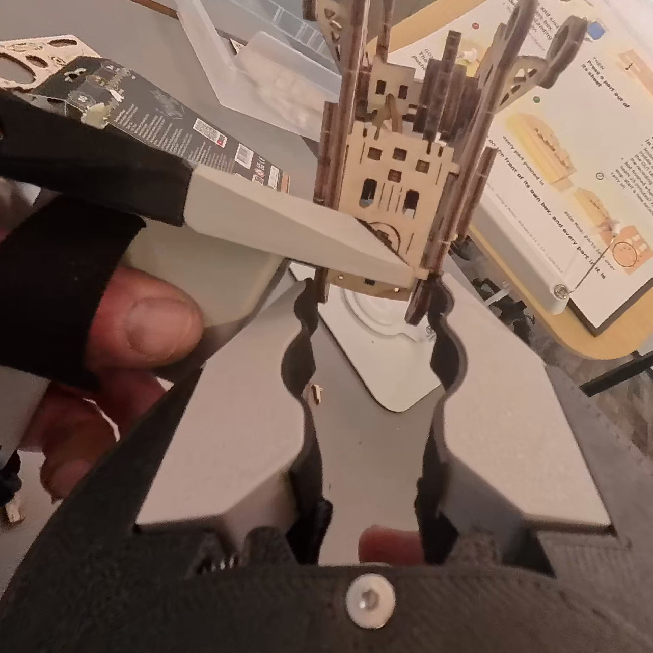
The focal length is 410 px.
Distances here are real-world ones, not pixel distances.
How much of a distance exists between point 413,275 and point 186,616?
9.8 cm

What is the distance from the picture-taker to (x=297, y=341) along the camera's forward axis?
10.2cm

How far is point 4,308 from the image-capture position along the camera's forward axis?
0.093m

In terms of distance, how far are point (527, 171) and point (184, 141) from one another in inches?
11.85

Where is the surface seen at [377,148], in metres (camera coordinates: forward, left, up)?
(0.116, -0.016, 0.052)

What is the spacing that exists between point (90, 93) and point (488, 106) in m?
0.353

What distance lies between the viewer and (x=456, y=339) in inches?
3.83

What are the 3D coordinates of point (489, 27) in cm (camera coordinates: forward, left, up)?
(34.6, -14.9, 27.0)

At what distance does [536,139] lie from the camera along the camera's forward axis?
0.327 metres

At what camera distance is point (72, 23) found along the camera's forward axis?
1.411 ft

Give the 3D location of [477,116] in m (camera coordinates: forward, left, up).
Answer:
(0.111, -0.044, 0.061)

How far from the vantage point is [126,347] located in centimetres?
10.2

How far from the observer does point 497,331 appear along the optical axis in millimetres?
99

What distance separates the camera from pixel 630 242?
12.27 inches

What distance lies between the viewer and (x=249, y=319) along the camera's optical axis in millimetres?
119

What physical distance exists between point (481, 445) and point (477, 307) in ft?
0.157

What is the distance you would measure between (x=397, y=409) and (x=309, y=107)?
417mm

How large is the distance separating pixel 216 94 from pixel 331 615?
1.895 feet
